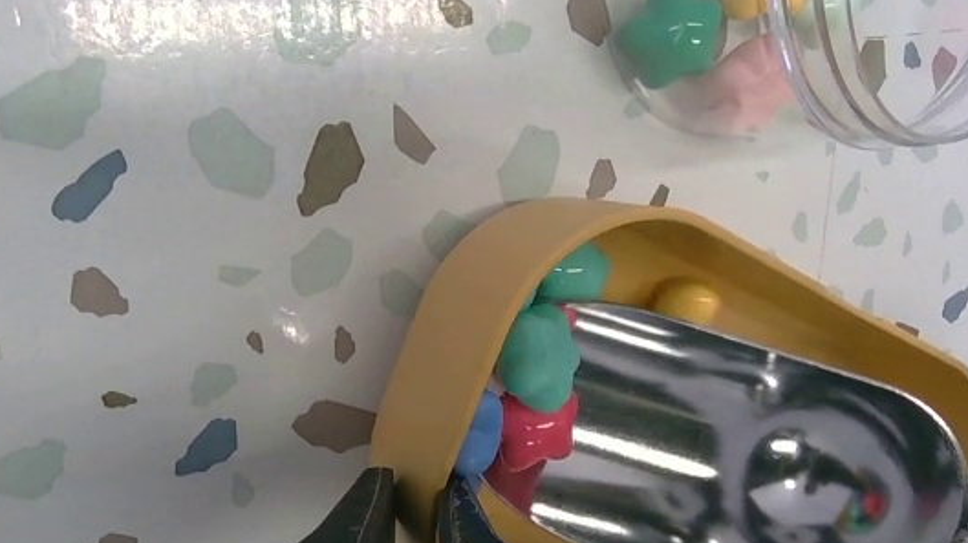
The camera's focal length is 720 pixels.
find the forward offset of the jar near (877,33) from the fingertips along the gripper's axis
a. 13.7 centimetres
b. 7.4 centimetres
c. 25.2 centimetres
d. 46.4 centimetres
a.
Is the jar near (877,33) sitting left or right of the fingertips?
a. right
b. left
a.
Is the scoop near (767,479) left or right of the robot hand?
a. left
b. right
b.
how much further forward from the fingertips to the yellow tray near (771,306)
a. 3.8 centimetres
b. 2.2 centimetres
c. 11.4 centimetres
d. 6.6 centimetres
d.
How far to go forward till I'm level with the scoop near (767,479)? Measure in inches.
0.4 inches
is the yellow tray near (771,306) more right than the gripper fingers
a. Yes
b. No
a.
